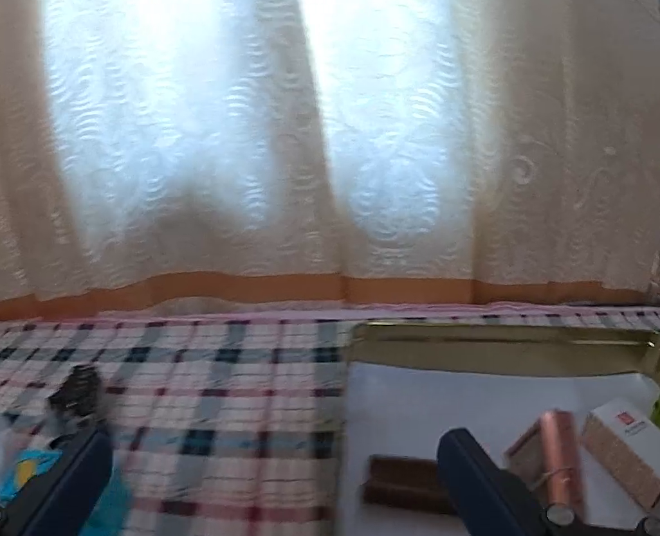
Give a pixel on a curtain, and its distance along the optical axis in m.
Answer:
[252,105], 0.327 m

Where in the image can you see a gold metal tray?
[516,344]

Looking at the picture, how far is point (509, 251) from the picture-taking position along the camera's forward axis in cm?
40.6

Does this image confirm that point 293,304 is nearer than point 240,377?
No

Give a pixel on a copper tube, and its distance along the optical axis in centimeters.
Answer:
(560, 455), 12.8 centimeters

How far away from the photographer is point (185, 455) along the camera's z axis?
0.685ft

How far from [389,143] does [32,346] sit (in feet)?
1.366

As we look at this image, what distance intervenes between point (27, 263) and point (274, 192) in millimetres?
304

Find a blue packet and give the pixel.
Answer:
(27, 468)

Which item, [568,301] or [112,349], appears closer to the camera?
[112,349]

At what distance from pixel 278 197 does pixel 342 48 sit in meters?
0.156

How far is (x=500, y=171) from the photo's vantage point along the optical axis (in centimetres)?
37.7

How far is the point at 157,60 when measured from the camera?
33.7 centimetres

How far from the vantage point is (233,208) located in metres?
0.376

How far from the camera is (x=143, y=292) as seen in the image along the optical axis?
0.397 metres

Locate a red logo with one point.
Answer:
(625, 417)

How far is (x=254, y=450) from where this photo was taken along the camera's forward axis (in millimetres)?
218

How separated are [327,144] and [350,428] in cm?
25.0

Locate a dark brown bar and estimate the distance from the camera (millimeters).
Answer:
(403, 484), 171 millimeters

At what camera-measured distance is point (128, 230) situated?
1.225 feet

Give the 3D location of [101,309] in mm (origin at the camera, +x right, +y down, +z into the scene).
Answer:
(-254, 41, 385)

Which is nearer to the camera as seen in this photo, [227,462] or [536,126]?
[227,462]

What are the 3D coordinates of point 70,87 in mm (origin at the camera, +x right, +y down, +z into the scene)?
(-236, -185, 287)
